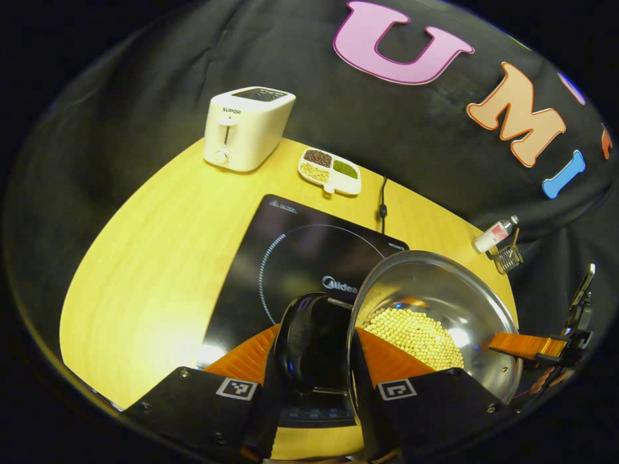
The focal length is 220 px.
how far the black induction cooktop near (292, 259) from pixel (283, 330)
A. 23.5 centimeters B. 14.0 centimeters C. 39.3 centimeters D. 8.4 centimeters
B
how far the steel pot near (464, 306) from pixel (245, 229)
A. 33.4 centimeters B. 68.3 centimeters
A
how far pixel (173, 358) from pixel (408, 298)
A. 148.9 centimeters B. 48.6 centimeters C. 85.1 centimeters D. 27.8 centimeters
D
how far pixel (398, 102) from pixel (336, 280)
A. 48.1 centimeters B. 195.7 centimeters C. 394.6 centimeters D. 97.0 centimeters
A
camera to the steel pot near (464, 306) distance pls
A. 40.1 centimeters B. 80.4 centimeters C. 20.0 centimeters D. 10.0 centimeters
C
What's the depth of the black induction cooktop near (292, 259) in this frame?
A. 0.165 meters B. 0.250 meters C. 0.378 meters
B
